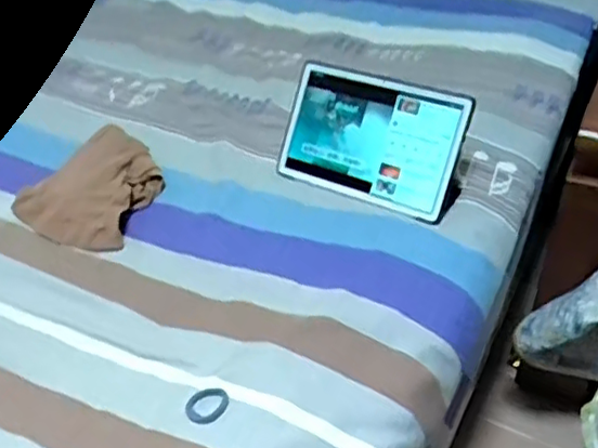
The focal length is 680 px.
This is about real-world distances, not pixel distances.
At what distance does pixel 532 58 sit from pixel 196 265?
0.678 metres

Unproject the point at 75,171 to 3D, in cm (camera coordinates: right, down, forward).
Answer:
(-31.5, -7.4, 95.9)

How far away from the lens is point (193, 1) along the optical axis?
4.741 feet

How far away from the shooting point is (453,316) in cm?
84.6

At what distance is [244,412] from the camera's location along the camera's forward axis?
25.50 inches

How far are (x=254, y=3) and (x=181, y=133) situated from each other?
42.4 centimetres

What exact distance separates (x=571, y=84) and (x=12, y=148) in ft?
2.852

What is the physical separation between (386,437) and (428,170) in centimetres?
34.1

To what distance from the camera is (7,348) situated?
0.750m

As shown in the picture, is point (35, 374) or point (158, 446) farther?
point (35, 374)

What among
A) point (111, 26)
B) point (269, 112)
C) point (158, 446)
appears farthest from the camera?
point (111, 26)

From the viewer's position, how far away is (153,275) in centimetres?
83.0

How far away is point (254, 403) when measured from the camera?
656mm

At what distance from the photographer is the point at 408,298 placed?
0.858m

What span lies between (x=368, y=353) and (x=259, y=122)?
46.5cm

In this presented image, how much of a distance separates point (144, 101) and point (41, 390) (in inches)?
22.58

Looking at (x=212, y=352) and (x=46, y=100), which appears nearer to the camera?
(x=212, y=352)

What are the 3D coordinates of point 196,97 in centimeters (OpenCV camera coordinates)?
(-16.8, -20.8, 112.2)

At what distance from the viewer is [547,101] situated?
1.031 metres

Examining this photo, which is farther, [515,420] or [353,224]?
[515,420]

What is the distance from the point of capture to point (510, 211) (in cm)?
90.7

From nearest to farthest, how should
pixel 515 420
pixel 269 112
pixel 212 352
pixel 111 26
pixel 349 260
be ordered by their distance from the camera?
1. pixel 212 352
2. pixel 349 260
3. pixel 269 112
4. pixel 515 420
5. pixel 111 26

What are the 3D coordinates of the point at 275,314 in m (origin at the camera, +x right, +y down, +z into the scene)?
(-0.026, 0.100, 0.753)
